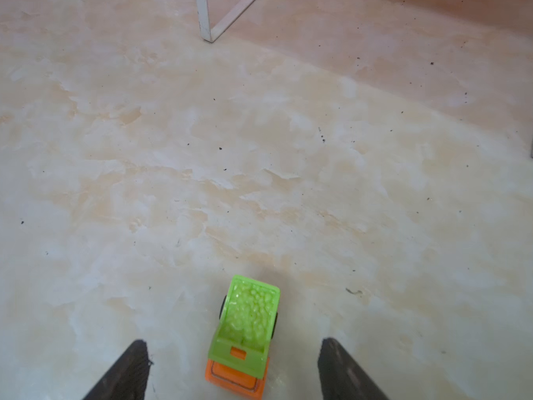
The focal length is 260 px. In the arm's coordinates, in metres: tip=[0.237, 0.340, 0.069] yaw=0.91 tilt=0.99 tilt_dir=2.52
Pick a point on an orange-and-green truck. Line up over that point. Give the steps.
Orange-and-green truck: pixel (250, 316)
Where the gripper would land: (235, 358)
Gap right in the image ≈ 0.008 m
Gap up in the image ≈ 0.016 m
Image right, in the arm's axes = (cos(yaw), sin(yaw)) = (cos(0.91), sin(0.91)) = (0.614, 0.790)
Image up, in the arm's axes = (-sin(yaw), cos(yaw)) = (-0.790, 0.614)
Move = gap right × image right + gap up × image up = 0.008 × (0.614, 0.790) + 0.016 × (-0.790, 0.614) = (-0.008, 0.016) m
Target = tip + move = (0.237, 0.340) + (-0.008, 0.016) = (0.229, 0.356) m
Length of the move = √((-0.008)² + 0.016²) = 0.018 m
Already lined up (within 0.02 m)? 0.018 < 0.02, so yes
